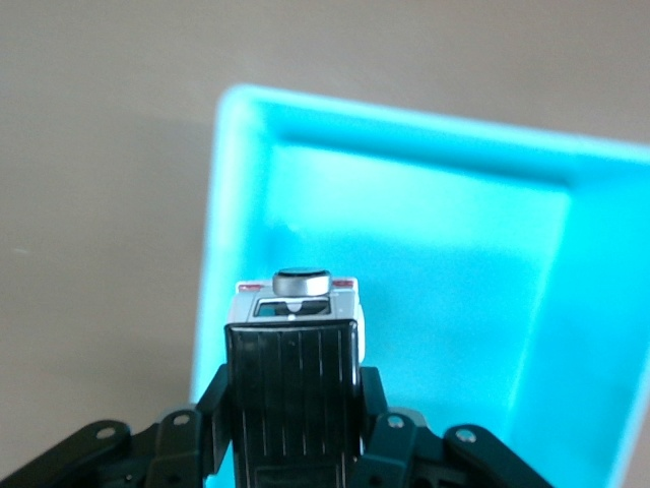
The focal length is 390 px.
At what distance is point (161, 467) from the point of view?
91mm

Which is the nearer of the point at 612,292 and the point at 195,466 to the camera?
the point at 195,466

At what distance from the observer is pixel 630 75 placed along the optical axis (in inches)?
10.81

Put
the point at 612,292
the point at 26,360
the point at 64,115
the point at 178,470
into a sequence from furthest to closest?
the point at 26,360, the point at 64,115, the point at 612,292, the point at 178,470

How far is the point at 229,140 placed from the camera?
0.21 m

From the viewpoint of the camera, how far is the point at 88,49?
283 millimetres

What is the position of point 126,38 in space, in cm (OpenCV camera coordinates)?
(-14.5, -15.0, 28.1)

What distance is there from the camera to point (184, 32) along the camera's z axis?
0.28m

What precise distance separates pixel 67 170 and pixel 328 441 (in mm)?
286

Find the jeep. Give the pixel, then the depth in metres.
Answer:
(297, 305), 0.145 metres

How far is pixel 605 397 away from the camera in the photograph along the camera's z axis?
0.759ft

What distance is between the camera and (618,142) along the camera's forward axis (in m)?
0.28

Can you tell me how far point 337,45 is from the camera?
0.911 ft

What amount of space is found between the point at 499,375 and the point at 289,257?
19.1cm

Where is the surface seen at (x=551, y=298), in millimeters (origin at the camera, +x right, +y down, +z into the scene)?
(166, 39, 289)

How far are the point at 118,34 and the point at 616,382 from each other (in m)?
0.40

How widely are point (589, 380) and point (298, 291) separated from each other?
0.696 feet

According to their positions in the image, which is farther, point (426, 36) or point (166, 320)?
point (166, 320)
